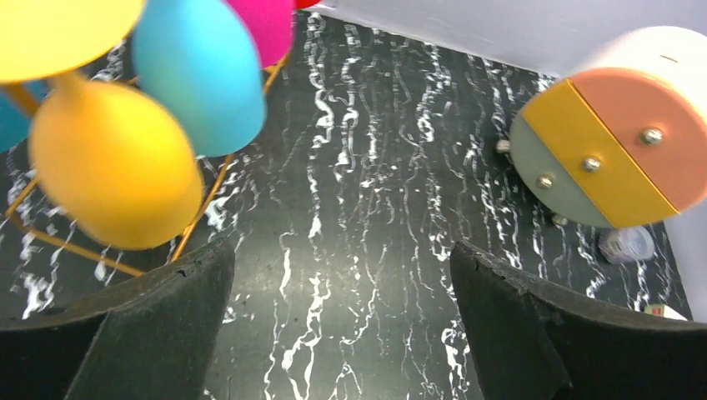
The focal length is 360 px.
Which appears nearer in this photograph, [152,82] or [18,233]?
[152,82]

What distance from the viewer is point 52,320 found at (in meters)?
0.068

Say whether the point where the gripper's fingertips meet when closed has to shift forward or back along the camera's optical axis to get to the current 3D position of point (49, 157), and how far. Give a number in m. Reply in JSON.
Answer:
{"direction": "forward", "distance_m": 0.019}

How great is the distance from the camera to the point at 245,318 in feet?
1.353

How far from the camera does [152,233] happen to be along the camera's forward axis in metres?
0.223

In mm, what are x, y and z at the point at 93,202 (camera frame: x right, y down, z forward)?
(-129, 0, 181)

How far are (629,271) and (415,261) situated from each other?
436 millimetres

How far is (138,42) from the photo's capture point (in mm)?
202

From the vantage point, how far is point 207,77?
0.208 m

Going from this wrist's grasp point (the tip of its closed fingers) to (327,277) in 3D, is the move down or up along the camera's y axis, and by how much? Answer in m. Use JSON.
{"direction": "down", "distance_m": 0.076}

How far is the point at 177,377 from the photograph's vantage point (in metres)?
0.100

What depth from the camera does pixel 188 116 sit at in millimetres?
223

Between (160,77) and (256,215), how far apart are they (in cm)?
26.0

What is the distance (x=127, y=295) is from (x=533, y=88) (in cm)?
78.8

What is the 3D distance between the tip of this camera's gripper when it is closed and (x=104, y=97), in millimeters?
127

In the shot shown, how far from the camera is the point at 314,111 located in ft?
1.719

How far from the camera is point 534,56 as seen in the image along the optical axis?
68.8 cm

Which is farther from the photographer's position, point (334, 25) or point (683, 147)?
point (334, 25)

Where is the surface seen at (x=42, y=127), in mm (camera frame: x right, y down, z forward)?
(-141, -35, 165)

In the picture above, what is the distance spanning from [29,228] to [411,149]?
0.483 meters

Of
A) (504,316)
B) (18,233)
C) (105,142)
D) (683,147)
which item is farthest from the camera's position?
(683,147)

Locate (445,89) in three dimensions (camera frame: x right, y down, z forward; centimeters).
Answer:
(17.1, -19.8, 62.4)

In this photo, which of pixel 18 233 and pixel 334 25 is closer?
pixel 18 233

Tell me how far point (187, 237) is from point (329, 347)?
8.37 inches

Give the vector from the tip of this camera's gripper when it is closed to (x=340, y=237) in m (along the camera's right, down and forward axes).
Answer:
(-0.006, 0.027, 0.331)

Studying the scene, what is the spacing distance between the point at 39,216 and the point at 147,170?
29.4 cm

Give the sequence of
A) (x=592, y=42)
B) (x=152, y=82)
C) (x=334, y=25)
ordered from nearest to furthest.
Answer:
(x=152, y=82) < (x=334, y=25) < (x=592, y=42)
